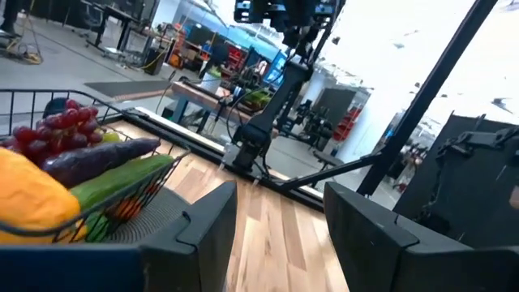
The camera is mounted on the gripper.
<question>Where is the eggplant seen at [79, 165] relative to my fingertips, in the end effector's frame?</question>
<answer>The fingertips will meet the eggplant seen at [79, 165] after a gripper-frame move of 8.6 inches left, 2.5 inches down and 6.9 inches forward.</answer>
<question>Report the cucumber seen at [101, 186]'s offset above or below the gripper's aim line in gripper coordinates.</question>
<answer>The TCP, moving up or down in the tool frame to center on the cucumber seen at [101, 186], needs to go 3.6 inches down.</answer>
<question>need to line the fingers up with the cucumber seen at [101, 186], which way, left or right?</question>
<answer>My answer: left.</answer>
